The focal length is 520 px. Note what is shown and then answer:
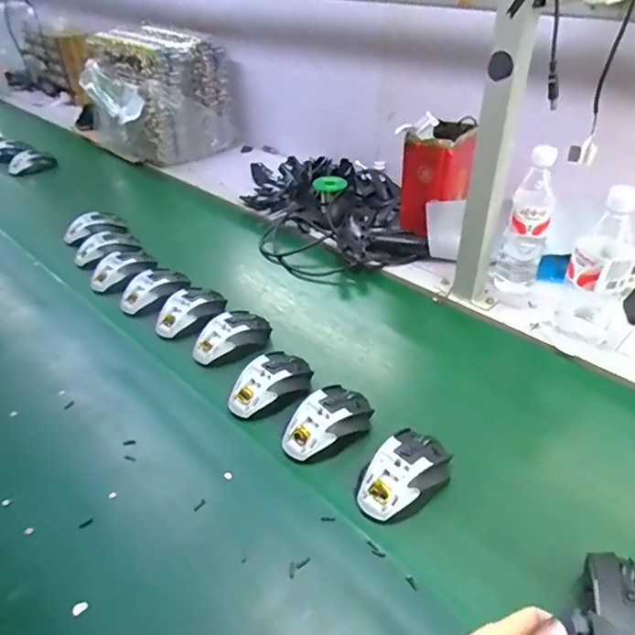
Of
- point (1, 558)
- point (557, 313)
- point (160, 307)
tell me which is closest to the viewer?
point (1, 558)

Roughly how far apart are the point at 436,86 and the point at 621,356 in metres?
0.66

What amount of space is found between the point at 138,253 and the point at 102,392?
12.46 inches

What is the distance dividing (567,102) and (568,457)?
0.55 m

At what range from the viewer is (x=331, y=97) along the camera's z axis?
4.430 feet

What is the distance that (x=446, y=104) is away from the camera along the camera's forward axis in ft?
3.58

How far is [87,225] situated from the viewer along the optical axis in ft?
3.33

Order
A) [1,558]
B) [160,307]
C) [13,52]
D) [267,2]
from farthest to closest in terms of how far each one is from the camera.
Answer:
1. [13,52]
2. [267,2]
3. [160,307]
4. [1,558]

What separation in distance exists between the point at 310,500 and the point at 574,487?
534 mm

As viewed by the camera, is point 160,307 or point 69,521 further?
point 160,307

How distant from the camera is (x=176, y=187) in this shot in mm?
1282

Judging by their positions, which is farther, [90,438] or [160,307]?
[160,307]

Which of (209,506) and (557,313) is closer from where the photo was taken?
(209,506)

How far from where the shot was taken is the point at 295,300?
84.0cm

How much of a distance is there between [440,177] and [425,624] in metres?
0.68

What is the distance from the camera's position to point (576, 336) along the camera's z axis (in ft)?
2.34

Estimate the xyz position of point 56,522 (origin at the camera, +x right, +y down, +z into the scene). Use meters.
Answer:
(-0.258, 0.203, 0.517)

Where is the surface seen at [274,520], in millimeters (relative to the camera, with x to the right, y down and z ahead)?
(-42, 201, 518)

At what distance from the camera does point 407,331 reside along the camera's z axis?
3.022ft

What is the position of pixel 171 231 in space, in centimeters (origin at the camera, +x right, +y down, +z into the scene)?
(-36.8, -21.8, 131.9)

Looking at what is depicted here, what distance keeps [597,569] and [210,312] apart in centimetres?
57.6

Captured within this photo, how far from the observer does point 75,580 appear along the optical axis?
1.546 feet

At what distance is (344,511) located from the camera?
0.53 meters
